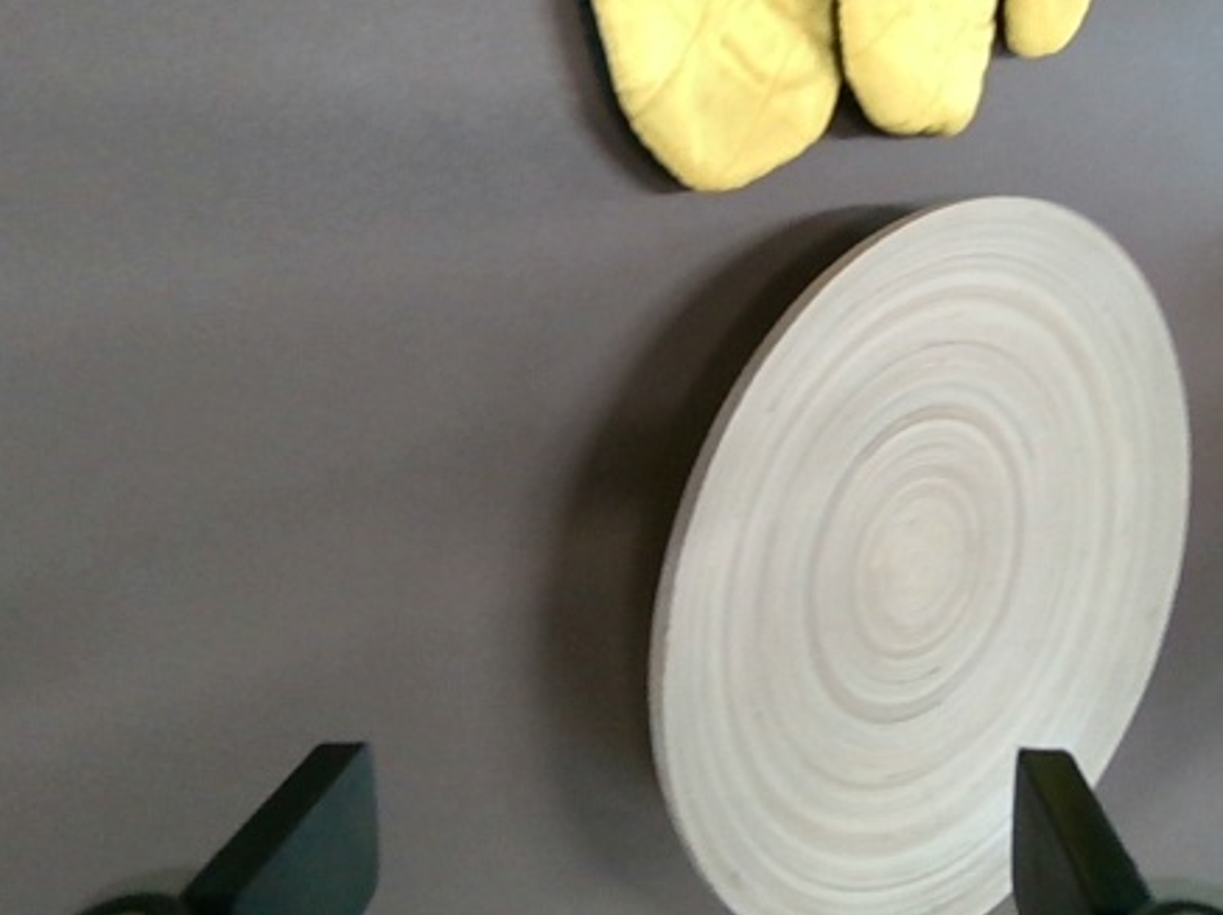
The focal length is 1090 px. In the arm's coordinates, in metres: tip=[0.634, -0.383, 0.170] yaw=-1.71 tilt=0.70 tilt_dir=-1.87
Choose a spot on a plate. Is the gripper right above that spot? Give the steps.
Plate: at (922, 555)
Spot straight below the gripper: (318, 543)
Offset right in the image ≈ 0.228 m
Offset up in the image ≈ -0.053 m
Image right, in the arm's axes = (cos(yaw), sin(yaw)) = (cos(-1.71), sin(-1.71)) = (-0.139, -0.990)
Image up, in the arm's axes = (-sin(yaw), cos(yaw)) = (0.990, -0.139)
Move = offset right · image right + offset up · image up = 0.228 · (-0.139, -0.990) + (-0.053) · (0.990, -0.139) = (-0.084, -0.218) m
New position = tip + move = (0.634, -0.383) + (-0.084, -0.218) = (0.550, -0.601) m
Distance to move = √((-0.084)² + (-0.218)²) = 0.234 m
Lined up (within 0.02 m)? 0.234 ≥ 0.02, so no
